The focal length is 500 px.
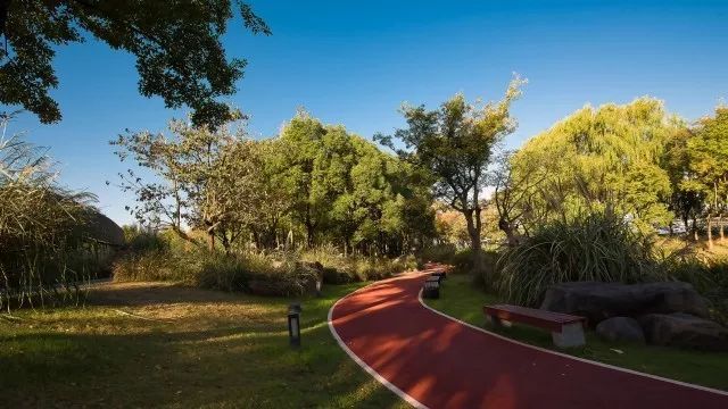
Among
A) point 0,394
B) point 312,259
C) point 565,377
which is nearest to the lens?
point 0,394

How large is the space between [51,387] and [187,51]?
6.40 meters

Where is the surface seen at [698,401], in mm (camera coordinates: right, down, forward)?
(3847, 2267, 5750)

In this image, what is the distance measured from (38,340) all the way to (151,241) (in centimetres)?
2082

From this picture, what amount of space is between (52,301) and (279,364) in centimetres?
596

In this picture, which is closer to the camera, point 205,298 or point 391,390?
point 391,390

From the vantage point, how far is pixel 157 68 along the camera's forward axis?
10141 millimetres

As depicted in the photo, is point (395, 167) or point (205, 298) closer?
point (205, 298)

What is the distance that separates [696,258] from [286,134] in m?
26.0

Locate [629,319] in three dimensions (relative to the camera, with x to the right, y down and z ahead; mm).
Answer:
(4866, 2115, 9172)

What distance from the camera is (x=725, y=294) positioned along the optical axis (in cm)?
1136

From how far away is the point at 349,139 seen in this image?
37.2m

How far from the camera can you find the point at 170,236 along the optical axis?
3153 centimetres

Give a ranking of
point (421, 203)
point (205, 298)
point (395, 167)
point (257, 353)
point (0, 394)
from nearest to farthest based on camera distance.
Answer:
point (0, 394), point (257, 353), point (205, 298), point (421, 203), point (395, 167)

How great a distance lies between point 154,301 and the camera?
45.4 feet

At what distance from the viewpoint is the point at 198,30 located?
975cm

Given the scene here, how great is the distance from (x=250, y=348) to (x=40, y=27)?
777 centimetres

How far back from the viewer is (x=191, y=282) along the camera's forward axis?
18078 mm

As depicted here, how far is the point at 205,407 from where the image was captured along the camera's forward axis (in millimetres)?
5836

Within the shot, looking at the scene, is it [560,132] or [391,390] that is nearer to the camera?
[391,390]

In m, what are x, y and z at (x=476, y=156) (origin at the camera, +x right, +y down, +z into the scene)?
(5.23, -2.26, 23.36)

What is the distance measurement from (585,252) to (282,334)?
285 inches

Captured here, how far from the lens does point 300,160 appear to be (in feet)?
109
